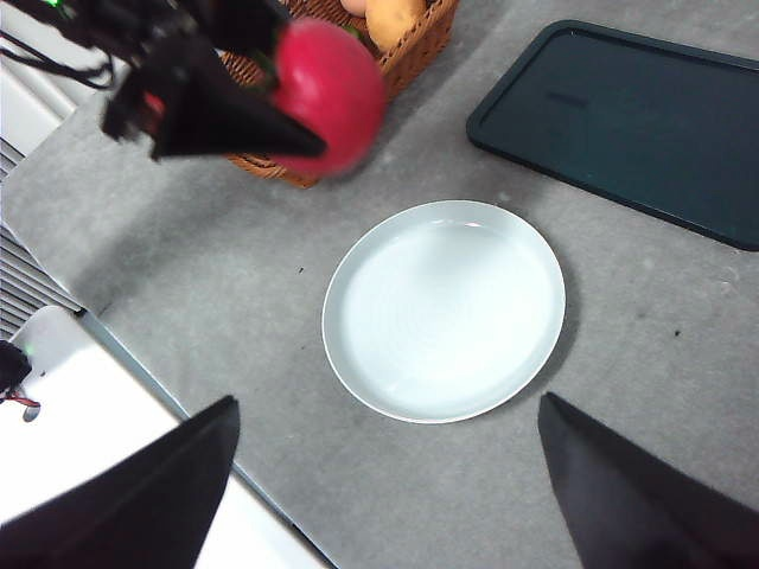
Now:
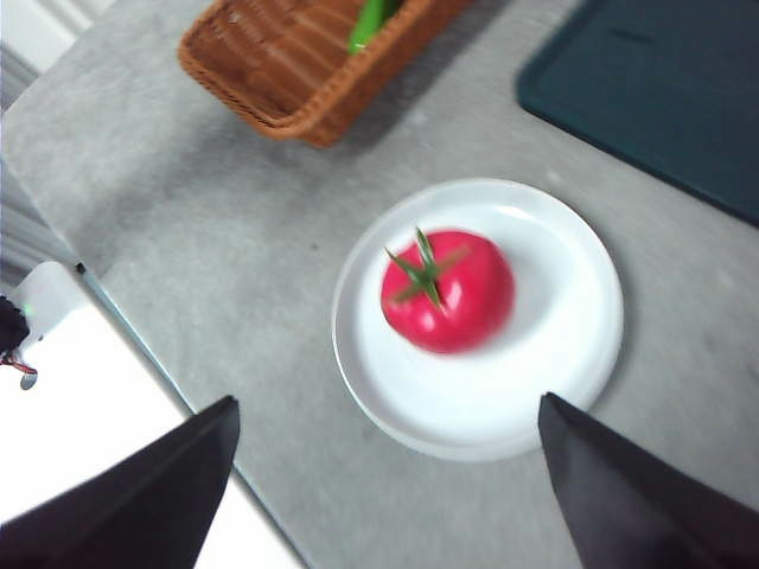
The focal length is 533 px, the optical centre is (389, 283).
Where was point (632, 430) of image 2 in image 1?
[585, 390]
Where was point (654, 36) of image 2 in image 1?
[573, 84]
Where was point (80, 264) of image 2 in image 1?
[80, 310]
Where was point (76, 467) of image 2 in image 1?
hidden
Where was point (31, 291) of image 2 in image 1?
[32, 332]
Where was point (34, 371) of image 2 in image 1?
[37, 404]
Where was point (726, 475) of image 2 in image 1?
[665, 417]
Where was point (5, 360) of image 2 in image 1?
[8, 396]
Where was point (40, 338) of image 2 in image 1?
[42, 374]
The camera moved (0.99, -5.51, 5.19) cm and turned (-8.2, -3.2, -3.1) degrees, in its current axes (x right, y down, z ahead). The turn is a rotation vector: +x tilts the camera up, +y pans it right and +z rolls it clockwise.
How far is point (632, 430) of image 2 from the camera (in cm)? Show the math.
In image 1: (585, 390)
Lens distortion: small
Without the rotation = (585, 390) rotated by (8.2, 3.2, 3.1) degrees = (611, 325)
Shift in y = 325 - 430 = -105 px
Pixels from centre = 325 - 283 = 42 px
Depth = (focal length * move down - pixels from centre * move ahead) / shift = (533 * (-5.51) - 42 * 5.19) / (-105) = (-2936.83 - 217.98) / (-105) = -3154.81 / (-105) = 30.0 cm
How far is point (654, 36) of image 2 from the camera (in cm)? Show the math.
In image 1: (573, 84)
Lens distortion: small
Without the rotation = (573, 84) rotated by (8.2, 3.2, 3.1) degrees = (635, -2)
Shift in y = -2 - 36 = -38 px
Pixels from centre = -2 - 283 = -285 px
Depth = (focal length * move down - pixels from centre * move ahead) / shift = (533 * (-5.51) - (-285) * 5.19) / (-38) = (-2936.83 - (-1479.15)) / (-38) = -1457.68 / (-38) = 38.4 cm
